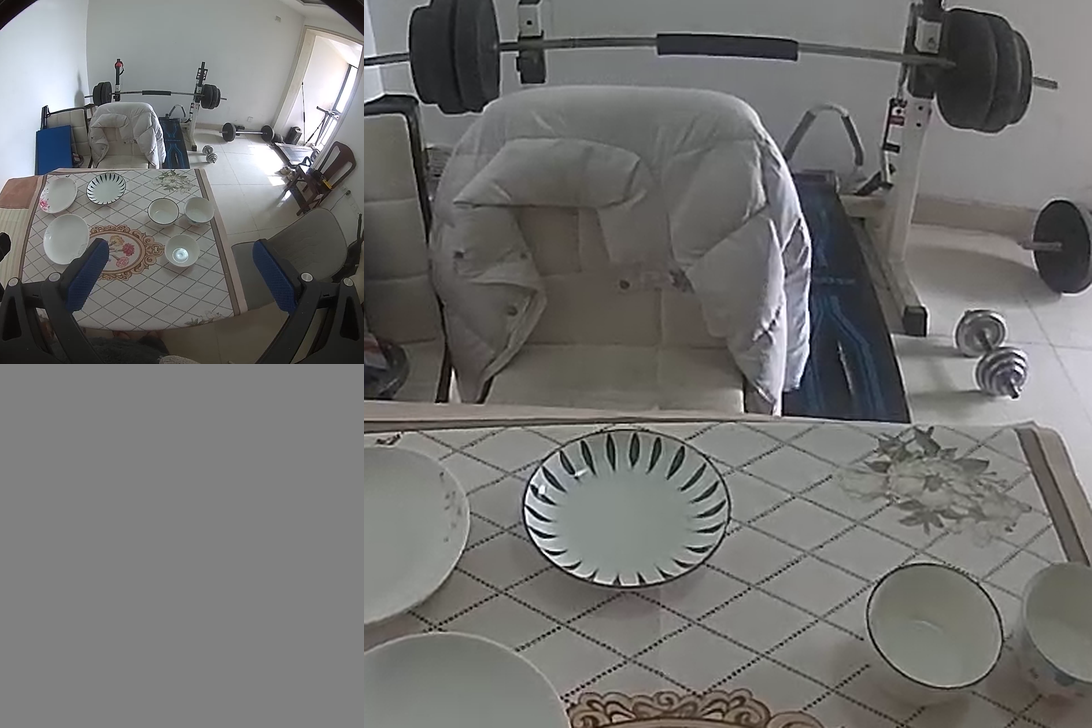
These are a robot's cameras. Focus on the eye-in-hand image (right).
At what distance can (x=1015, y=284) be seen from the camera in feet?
8.148

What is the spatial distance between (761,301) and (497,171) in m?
0.430

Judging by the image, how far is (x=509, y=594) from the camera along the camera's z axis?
651 mm

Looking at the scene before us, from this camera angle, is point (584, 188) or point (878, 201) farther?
point (878, 201)

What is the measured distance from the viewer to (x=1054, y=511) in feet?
2.574

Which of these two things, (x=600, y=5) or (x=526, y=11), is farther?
(x=600, y=5)

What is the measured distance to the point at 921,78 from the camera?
2.072 metres

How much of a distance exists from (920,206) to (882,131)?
1.158 feet

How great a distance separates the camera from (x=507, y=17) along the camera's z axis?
2064 mm

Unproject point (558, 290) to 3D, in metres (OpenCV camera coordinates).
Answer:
(-0.264, -0.120, 1.313)

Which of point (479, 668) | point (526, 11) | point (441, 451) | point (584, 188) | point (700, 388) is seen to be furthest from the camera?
point (526, 11)

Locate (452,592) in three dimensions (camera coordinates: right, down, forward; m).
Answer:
(-0.226, 0.185, 0.647)

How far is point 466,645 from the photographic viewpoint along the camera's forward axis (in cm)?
60.3

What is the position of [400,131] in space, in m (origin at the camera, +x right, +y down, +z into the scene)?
(-0.479, -0.378, 1.196)

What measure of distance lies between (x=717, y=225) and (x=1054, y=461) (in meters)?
0.613

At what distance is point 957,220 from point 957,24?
2.771 ft

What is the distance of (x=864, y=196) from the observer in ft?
7.975

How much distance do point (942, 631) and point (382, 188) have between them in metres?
1.037

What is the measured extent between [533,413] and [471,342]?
1.810 ft

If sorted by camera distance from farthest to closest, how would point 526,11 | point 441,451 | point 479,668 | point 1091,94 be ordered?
point 1091,94 > point 526,11 > point 441,451 > point 479,668

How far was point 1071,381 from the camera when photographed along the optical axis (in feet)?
7.027

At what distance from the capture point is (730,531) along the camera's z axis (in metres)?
0.725

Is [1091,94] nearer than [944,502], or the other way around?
[944,502]
